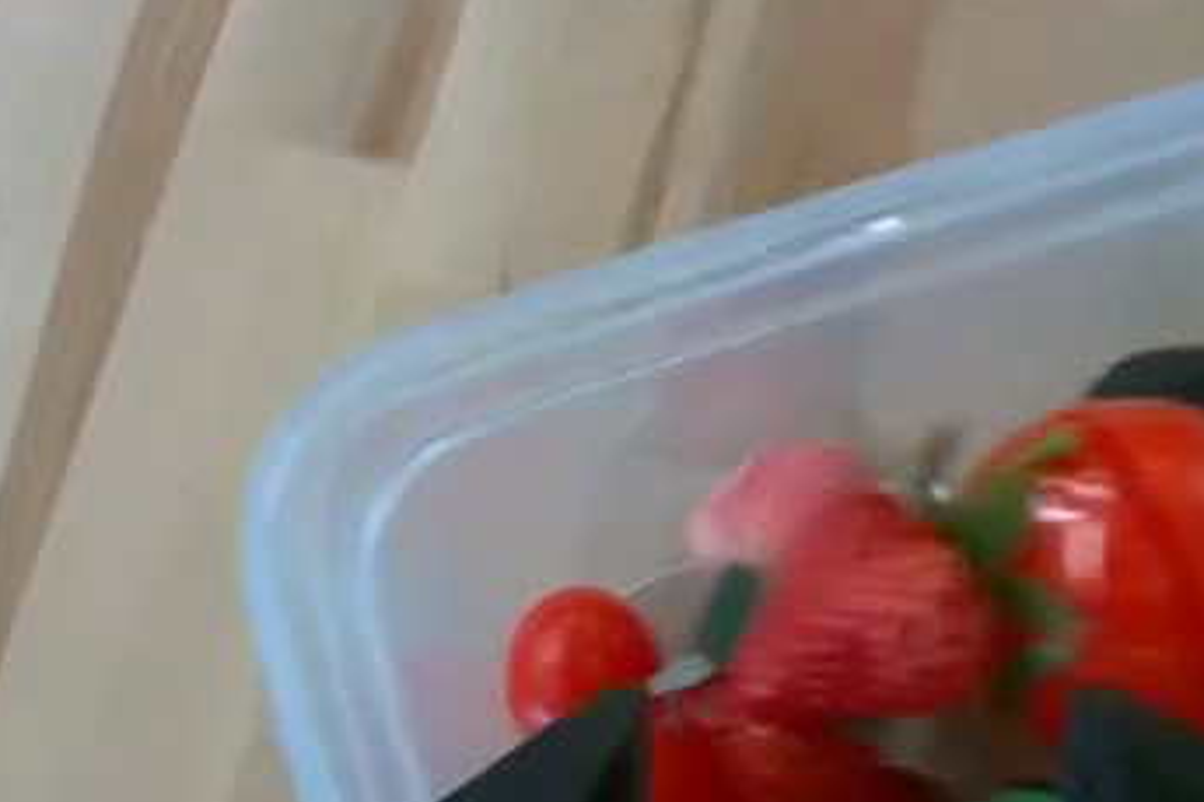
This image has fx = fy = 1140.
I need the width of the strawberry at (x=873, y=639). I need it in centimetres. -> Roughly 3 centimetres.
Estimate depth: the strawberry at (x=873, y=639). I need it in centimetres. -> Approximately 14 centimetres.
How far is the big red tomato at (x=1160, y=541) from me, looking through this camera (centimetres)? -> Close to 15 centimetres.
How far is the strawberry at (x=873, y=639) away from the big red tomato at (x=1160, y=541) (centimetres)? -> About 4 centimetres.
